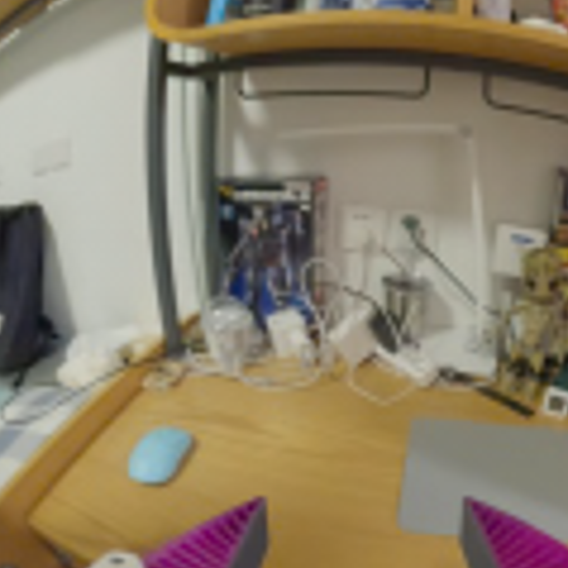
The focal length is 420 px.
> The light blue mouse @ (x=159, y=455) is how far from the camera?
482 mm
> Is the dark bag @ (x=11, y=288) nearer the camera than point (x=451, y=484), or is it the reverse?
point (x=451, y=484)
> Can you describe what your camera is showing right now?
I see a wooden desk with a computer mouse, a grey mat, tangled white cables and chargers, and a figure against the wall, with a shelf above and my gripper's fingers at the bottom.
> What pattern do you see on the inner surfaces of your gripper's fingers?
Ridged stripes
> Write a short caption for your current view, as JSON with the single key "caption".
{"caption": "A cluttered wooden desk beneath a shelf, seen from a robot gripper"}
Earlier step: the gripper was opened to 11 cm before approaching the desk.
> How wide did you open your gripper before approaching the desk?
I opened my gripper to 11 cm.
